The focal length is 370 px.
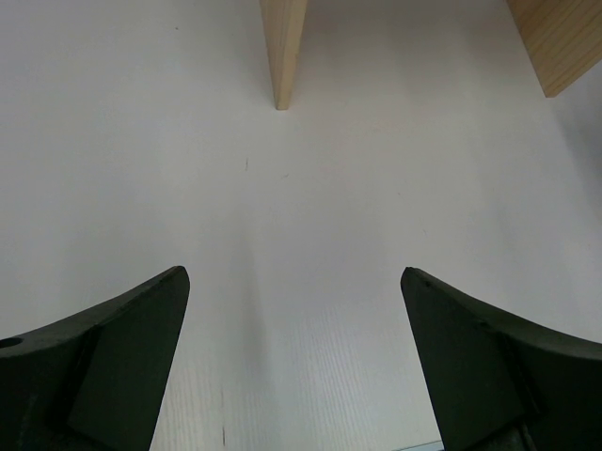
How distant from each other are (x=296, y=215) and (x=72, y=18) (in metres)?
0.369

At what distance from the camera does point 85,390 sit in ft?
0.255

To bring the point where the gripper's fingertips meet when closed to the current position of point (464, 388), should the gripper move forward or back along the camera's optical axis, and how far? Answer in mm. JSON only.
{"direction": "back", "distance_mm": 53}

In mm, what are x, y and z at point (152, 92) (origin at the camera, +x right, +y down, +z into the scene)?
(-176, -161, 429)

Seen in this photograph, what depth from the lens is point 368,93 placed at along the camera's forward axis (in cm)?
47.2

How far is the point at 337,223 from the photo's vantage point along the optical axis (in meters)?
0.412

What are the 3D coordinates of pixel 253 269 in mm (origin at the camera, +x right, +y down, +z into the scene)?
(-51, 42, 384)

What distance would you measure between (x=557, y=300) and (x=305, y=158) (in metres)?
0.337

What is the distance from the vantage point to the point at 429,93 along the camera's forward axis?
486 mm

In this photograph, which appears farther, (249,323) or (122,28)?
(122,28)

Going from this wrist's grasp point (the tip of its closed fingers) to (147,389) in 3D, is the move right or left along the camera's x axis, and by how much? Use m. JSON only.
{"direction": "left", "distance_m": 0.044}

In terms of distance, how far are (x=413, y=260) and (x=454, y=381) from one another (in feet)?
1.050

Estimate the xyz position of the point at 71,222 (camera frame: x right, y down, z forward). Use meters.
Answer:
(-0.237, -0.007, 0.372)

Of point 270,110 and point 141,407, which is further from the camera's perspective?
point 270,110

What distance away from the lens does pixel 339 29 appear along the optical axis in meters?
0.497

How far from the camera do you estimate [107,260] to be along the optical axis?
0.366m

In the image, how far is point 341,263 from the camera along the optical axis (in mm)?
399

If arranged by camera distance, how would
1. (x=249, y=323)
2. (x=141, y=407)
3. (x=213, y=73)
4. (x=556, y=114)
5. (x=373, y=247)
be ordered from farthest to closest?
(x=556, y=114) → (x=213, y=73) → (x=373, y=247) → (x=249, y=323) → (x=141, y=407)

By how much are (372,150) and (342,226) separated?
10.7cm

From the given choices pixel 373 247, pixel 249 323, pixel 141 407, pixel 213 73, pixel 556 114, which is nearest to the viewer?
pixel 141 407

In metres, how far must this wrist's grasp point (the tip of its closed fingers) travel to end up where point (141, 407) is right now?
0.071

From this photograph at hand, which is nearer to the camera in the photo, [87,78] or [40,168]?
[40,168]

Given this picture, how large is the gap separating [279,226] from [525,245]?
29.6cm

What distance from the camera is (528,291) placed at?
42.0cm

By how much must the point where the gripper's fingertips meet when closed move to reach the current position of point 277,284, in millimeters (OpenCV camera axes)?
(-24, 38, 234)

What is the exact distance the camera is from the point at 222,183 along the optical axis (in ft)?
1.336

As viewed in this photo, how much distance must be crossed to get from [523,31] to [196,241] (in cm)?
55.4
